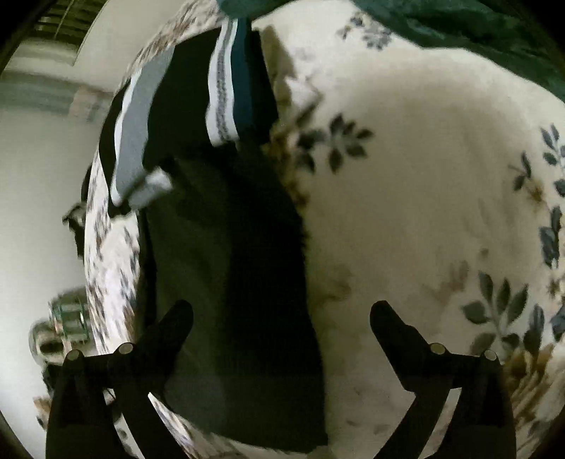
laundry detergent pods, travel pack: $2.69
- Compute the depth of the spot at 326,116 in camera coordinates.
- About 18.6 cm.
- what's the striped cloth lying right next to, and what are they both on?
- next to a dark cloth, both on a floral bedspread
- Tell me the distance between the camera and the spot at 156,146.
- About 18.9 cm.
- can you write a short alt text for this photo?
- a black two-fingered gripper reaches toward dark and striped cloths lying on a floral bedspread.
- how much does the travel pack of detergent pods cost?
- $2.69
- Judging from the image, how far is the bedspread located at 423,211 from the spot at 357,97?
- About 12.7 cm.
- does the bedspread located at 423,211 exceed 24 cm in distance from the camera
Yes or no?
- No.
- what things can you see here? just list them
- gripper fingers, dark cloth, striped cloth, floral bedspread, green fabric
